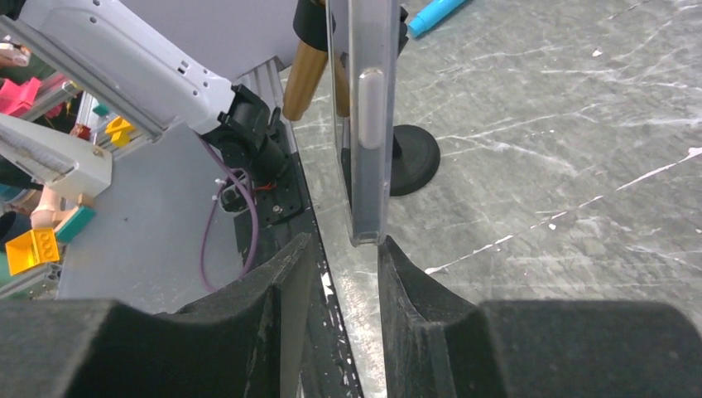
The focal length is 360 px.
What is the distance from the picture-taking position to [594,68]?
458 mm

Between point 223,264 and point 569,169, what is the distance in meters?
0.470

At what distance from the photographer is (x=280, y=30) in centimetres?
70.5

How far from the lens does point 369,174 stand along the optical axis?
0.325 ft

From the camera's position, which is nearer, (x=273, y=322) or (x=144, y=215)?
(x=273, y=322)

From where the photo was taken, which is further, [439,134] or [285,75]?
[285,75]

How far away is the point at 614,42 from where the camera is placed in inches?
18.38

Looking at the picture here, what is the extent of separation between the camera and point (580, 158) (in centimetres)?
40.9

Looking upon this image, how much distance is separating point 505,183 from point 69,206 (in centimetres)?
83.6

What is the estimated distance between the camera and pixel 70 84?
1047mm

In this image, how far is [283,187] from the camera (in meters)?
0.546

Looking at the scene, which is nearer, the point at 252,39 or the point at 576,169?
the point at 576,169

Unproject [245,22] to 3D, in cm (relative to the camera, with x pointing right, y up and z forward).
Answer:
(-21.2, 33.0, 67.6)

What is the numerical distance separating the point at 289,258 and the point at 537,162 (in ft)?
1.298

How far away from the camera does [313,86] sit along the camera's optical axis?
37.5 cm

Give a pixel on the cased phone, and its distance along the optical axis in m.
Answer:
(366, 124), 0.089 m

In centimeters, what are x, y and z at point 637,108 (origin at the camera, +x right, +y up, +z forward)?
(32.4, 10.3, 41.2)

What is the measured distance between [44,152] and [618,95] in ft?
3.035
